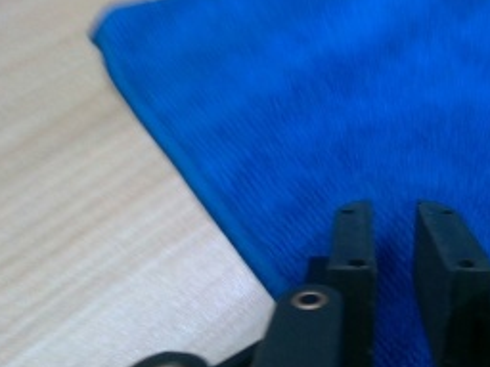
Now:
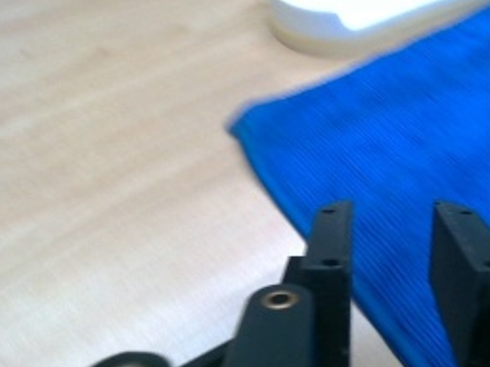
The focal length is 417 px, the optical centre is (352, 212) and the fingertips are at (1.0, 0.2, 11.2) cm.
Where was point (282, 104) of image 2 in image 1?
[153, 8]
